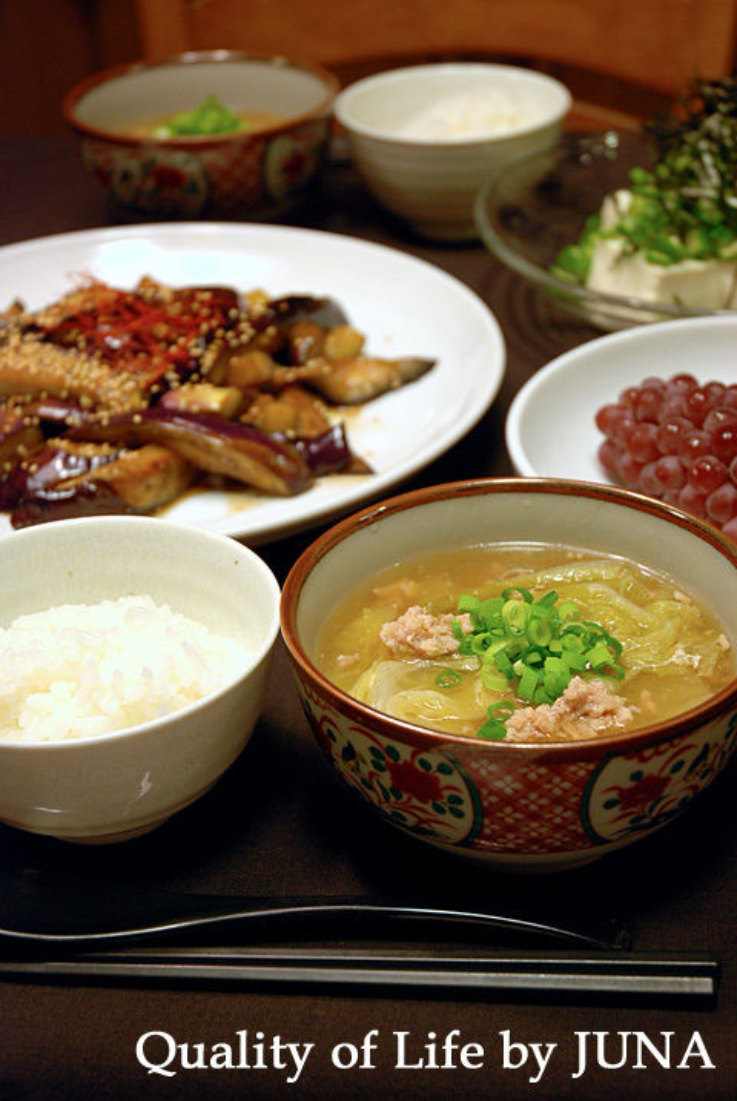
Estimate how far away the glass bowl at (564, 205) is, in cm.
115.9
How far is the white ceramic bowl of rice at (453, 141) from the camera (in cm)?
128.6
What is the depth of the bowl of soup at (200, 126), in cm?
126.3
